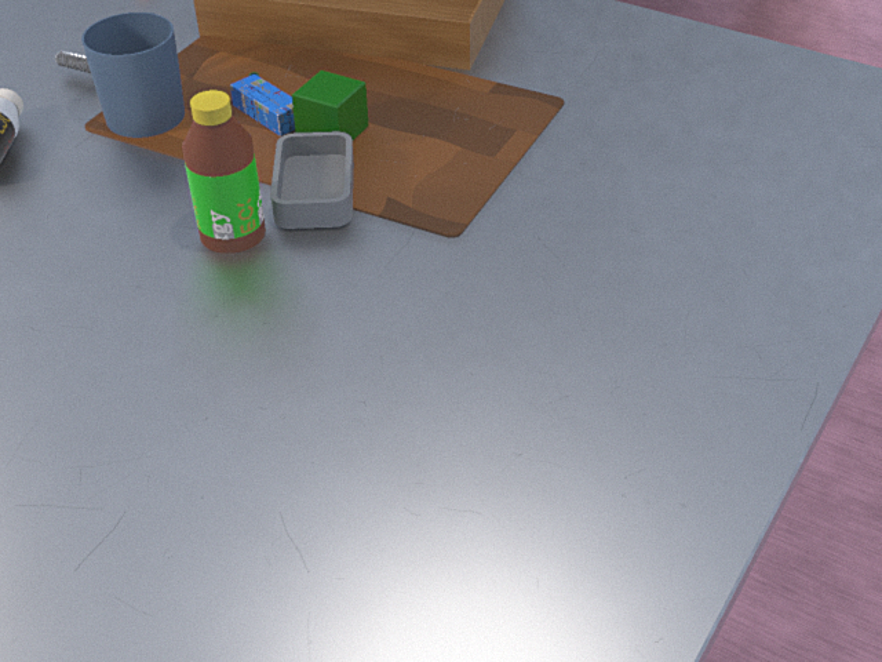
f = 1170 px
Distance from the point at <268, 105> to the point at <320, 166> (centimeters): 9
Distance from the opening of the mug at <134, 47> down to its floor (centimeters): 9
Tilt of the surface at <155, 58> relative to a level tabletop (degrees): 89
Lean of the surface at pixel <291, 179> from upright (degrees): 89
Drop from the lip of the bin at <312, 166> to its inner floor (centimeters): 2
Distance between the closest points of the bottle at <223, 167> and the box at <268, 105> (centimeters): 12
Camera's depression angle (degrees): 42
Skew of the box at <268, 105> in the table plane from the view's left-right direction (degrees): 47
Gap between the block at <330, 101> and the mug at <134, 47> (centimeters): 12
